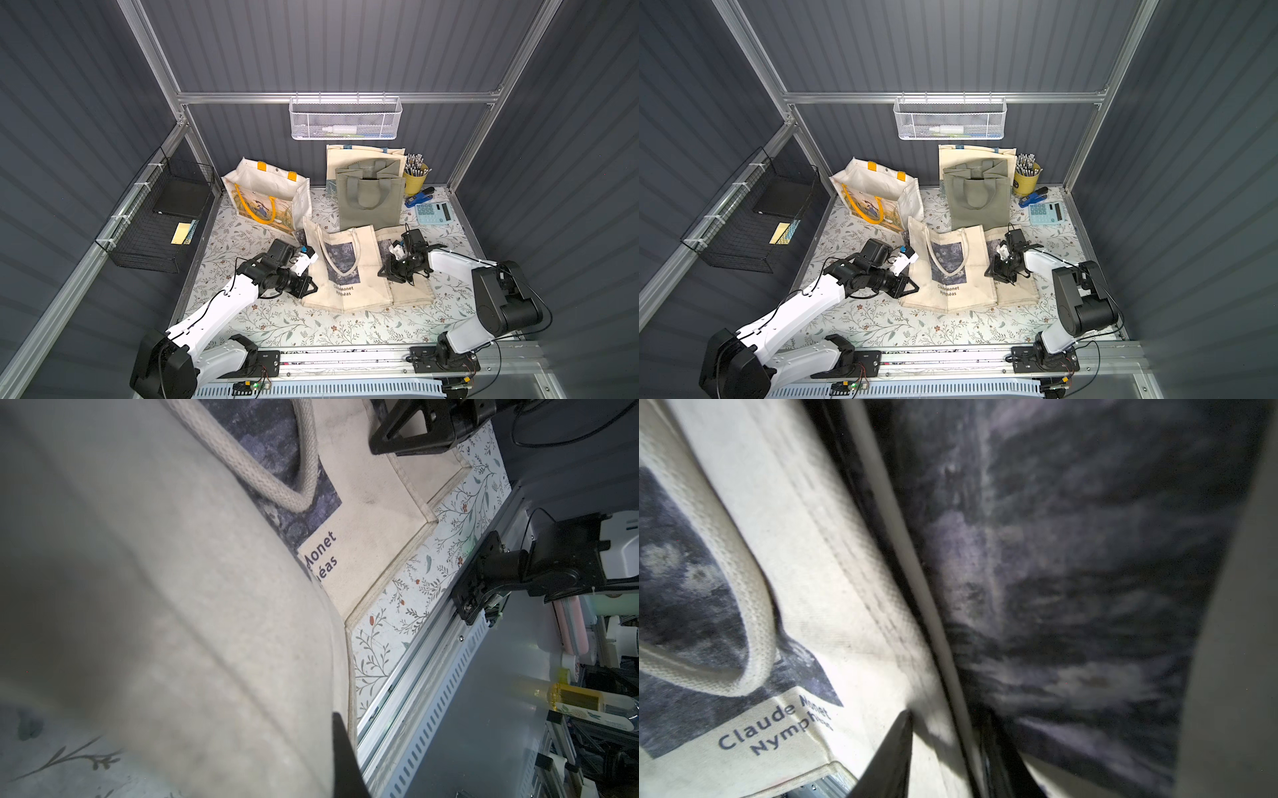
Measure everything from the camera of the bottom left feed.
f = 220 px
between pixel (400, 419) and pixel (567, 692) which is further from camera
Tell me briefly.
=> Looking at pixel (400, 419) and pixel (567, 692), the one further back is pixel (567, 692).
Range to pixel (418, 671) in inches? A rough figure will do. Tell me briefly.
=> Measured from the camera, pixel (418, 671) is 13 inches away.
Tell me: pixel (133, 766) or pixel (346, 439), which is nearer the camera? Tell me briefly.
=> Depth-wise, of pixel (133, 766) and pixel (346, 439), the nearer is pixel (133, 766).
